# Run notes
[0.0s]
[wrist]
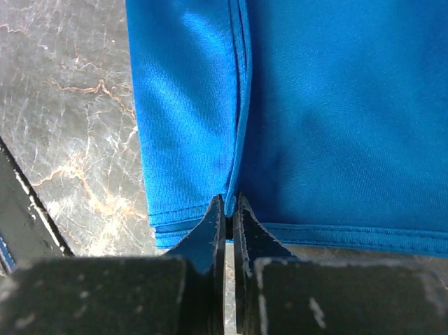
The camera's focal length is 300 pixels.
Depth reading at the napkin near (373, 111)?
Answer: Approx. 12.4 cm.
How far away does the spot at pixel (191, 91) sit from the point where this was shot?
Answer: Approx. 16.6 cm.
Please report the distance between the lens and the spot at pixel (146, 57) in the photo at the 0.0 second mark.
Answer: Approx. 17.8 cm.
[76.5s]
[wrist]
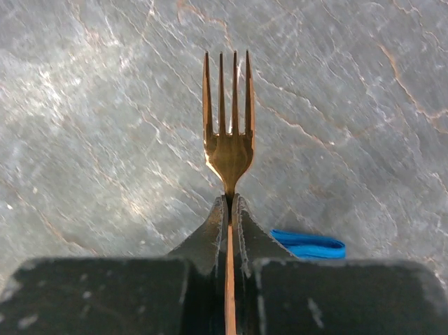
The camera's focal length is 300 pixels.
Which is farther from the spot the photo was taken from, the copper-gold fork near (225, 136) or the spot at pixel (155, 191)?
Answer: The spot at pixel (155, 191).
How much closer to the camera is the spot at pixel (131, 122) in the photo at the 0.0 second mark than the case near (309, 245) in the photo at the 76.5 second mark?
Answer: 5.5 cm.
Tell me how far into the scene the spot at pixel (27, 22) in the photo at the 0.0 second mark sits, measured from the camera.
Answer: Approx. 25.9 cm.
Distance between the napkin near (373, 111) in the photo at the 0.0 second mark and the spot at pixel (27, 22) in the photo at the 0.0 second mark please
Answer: Approx. 28.3 cm.
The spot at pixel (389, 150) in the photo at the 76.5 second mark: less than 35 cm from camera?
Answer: Yes.
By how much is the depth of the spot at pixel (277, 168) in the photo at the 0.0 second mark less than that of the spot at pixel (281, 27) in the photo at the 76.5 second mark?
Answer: 9.3 cm.
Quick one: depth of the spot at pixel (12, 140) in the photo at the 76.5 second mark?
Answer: Approx. 23.6 cm.
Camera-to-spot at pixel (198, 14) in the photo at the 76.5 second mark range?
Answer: Approx. 23.3 cm.
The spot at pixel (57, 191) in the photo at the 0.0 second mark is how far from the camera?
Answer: Approx. 23.5 cm.
